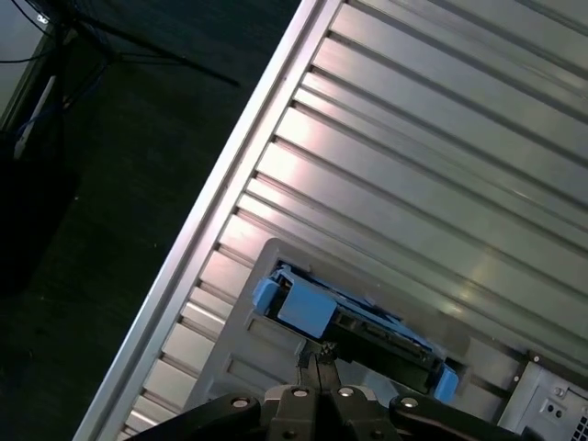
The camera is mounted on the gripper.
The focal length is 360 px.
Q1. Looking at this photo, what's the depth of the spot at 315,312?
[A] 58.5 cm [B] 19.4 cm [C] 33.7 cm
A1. [B]

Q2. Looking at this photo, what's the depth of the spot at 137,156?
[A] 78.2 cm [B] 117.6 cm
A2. [B]

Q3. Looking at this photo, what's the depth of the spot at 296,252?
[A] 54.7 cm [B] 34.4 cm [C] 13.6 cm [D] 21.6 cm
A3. [B]

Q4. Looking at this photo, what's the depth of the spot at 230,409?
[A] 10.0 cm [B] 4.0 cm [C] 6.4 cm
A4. [A]

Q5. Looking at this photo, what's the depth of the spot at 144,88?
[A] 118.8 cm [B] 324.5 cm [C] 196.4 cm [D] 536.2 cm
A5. [A]

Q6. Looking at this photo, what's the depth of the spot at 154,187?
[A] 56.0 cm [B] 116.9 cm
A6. [B]

